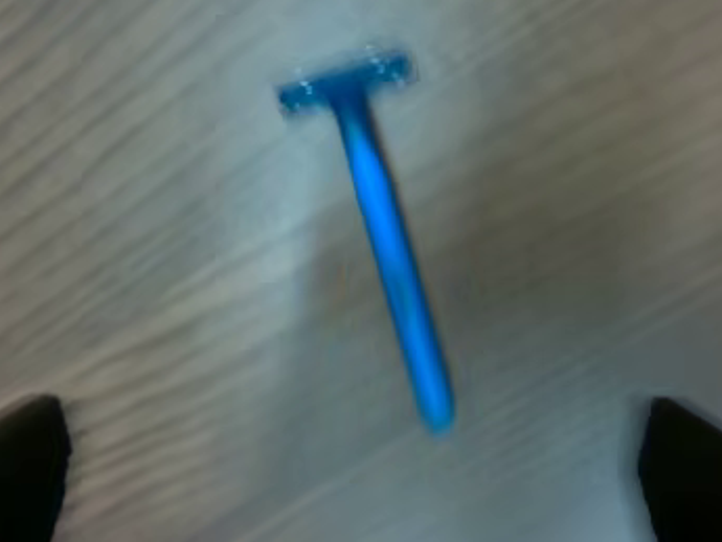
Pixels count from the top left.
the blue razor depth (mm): 212
